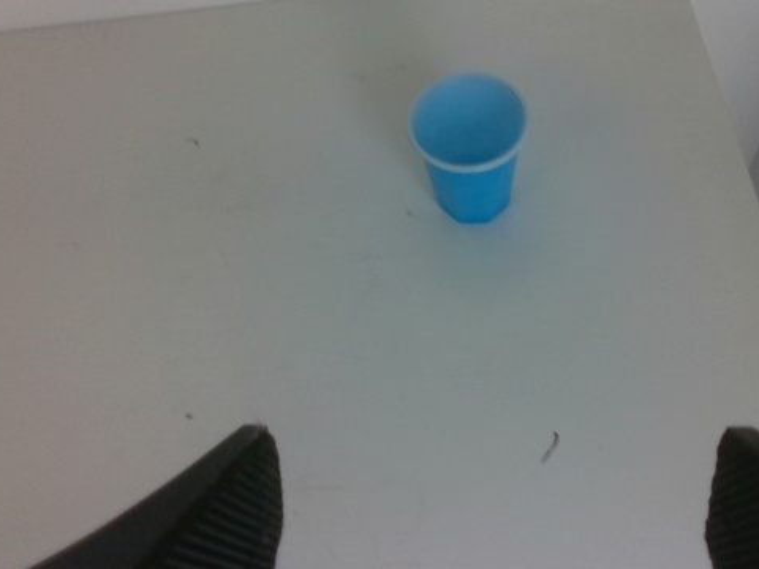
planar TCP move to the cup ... Left by 0.001 meters / up by 0.021 meters
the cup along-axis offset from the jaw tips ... 0.357 meters
